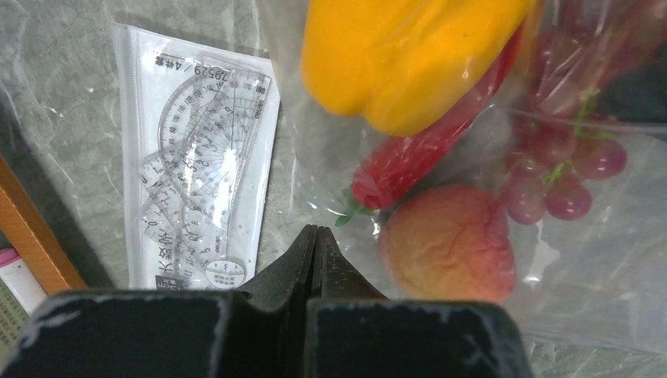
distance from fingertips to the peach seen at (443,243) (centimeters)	6
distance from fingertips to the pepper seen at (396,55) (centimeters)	8
